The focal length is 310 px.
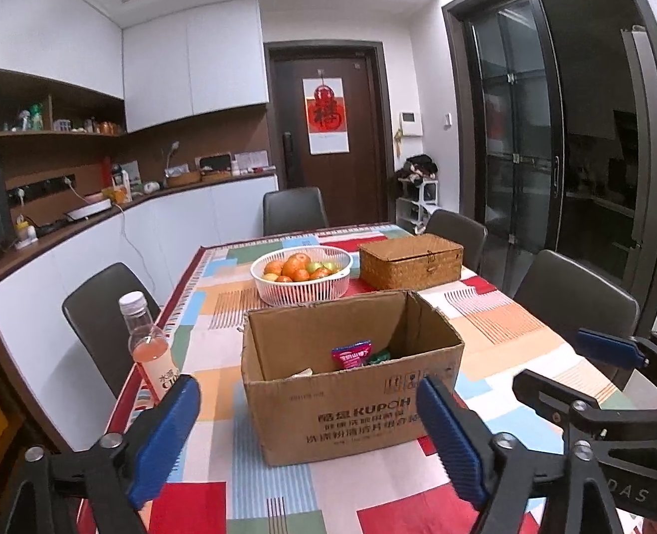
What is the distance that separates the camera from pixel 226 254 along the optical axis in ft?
3.78

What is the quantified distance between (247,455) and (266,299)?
0.43 m

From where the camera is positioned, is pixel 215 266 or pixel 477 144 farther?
pixel 477 144

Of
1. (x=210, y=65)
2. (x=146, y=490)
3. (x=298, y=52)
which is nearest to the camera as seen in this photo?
(x=146, y=490)

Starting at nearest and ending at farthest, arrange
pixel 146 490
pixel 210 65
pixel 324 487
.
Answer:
pixel 146 490 → pixel 324 487 → pixel 210 65

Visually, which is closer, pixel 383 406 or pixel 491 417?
pixel 383 406

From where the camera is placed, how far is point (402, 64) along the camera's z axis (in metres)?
2.18

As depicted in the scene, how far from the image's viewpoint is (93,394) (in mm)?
863

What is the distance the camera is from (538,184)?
55.00 inches

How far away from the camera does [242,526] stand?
239 millimetres

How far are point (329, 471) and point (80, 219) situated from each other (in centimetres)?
151.1

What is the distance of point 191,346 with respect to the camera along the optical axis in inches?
22.75

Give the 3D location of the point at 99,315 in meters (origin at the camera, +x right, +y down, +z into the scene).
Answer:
(-0.679, 0.130, 0.722)

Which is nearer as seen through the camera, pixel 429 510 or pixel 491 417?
pixel 429 510

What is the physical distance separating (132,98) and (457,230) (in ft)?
7.08

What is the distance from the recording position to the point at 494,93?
1531 mm

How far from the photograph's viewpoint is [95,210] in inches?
45.11

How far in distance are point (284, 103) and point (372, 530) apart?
2651 mm

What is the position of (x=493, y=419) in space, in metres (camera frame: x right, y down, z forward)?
(0.245, 0.212, 0.359)

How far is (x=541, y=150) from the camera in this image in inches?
51.37

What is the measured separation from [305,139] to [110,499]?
2640mm

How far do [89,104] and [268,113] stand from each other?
52.52 inches

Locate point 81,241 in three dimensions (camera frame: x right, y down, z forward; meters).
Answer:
(-1.033, -0.139, 0.983)
